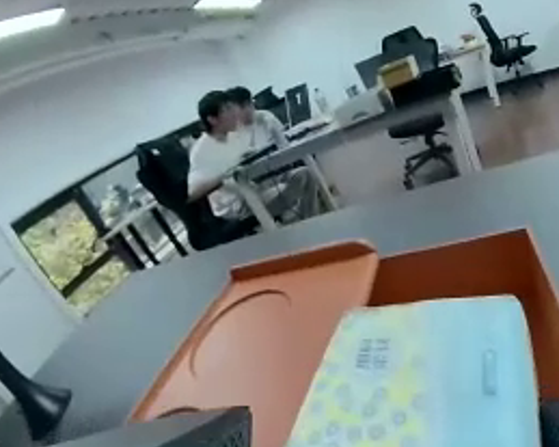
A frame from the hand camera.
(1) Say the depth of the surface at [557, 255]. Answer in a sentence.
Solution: I'd say 0.28 m.
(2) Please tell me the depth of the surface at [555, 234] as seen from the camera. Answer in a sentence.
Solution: The camera is 0.30 m from the surface at [555, 234].
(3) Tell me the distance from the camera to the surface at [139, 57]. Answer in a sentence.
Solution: Its depth is about 3.83 m.
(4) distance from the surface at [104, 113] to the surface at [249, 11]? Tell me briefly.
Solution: Around 2.46 m.
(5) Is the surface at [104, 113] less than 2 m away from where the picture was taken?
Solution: no
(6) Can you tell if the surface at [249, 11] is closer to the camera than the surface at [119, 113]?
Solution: no
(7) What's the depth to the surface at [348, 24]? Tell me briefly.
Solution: 3.85 m, roughly.
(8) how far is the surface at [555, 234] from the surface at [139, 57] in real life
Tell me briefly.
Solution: Roughly 4.56 m.
